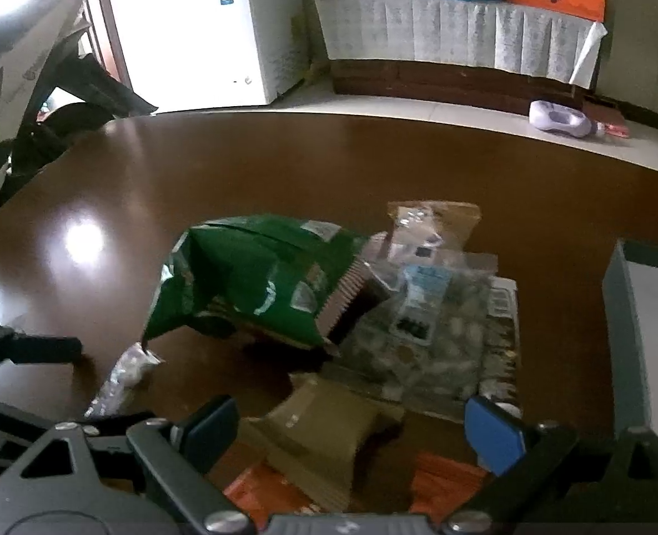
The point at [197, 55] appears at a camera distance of 1.75 meters.
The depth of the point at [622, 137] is 1.44 meters.
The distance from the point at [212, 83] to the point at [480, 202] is 1.89 meters.
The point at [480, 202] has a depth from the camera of 0.32 meters.
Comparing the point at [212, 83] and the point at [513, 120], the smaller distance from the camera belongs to the point at [513, 120].
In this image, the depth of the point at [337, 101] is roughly 1.82 meters.
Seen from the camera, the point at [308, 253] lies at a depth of 0.20 meters.
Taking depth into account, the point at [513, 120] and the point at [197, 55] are 1.49 meters apart.
